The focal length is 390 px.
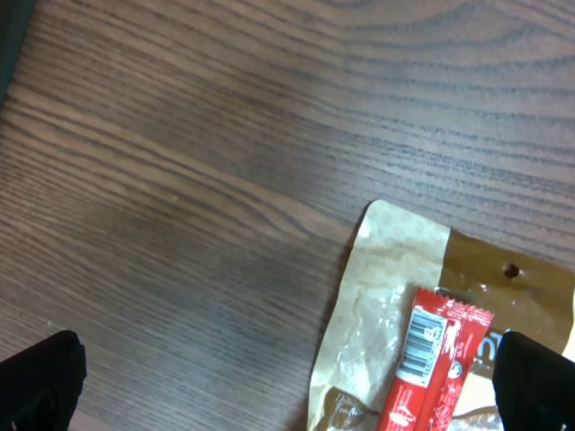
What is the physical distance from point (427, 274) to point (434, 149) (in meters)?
0.06

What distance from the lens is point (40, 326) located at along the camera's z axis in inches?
8.50

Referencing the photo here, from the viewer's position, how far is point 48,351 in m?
0.08

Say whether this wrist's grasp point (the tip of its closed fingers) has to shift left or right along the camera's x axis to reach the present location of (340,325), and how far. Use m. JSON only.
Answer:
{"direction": "right", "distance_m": 0.029}

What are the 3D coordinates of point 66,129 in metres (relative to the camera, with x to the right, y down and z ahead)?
(-0.116, -0.045, 0.203)

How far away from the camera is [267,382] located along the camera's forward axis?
21.3 cm

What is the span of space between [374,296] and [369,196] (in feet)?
0.16

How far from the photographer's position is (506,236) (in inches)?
7.80

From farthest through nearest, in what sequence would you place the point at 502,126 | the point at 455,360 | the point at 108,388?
the point at 108,388 → the point at 502,126 → the point at 455,360

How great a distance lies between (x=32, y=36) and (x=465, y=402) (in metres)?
0.28

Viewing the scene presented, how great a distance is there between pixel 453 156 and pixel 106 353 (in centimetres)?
21.5

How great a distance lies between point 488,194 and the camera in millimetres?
196

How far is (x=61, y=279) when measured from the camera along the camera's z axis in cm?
21.2

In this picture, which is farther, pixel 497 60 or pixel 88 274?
pixel 88 274

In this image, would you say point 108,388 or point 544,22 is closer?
point 544,22

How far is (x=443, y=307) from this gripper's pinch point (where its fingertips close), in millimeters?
105

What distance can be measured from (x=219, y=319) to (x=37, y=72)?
0.528 ft

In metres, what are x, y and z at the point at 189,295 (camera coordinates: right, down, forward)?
(-0.053, 0.043, 0.210)

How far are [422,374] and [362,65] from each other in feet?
0.49

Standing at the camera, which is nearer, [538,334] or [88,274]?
[538,334]

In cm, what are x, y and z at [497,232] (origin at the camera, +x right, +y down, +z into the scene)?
(10.7, 0.9, 19.8)

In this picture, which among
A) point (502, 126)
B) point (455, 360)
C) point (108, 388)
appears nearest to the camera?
point (455, 360)

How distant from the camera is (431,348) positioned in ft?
0.56

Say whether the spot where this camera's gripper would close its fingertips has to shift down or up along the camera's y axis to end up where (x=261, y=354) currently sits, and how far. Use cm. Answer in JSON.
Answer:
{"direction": "down", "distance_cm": 4.2}

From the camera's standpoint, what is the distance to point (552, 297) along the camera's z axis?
0.19 metres

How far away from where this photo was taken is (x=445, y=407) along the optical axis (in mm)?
173

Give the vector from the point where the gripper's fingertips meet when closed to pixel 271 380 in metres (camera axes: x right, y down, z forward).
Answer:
(-0.007, 0.057, 0.118)
